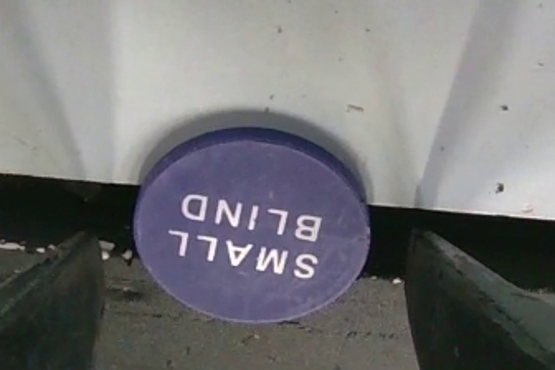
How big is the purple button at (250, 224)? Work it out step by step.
True size ≈ 4.6 cm
Edges: (134, 224), (367, 224)
Size in pixels = 367 - 134 = 233 px
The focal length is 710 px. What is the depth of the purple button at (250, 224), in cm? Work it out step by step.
Distance = focal length × true size / size in pixels = 710 × 4.6 / 233 = 14.0 cm
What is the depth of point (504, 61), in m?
0.122
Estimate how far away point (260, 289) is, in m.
0.149
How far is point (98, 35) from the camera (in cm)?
12.3
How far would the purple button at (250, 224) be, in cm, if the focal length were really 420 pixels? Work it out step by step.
Distance = focal length × true size / size in pixels = 420 × 4.6 / 233 = 8.3 cm
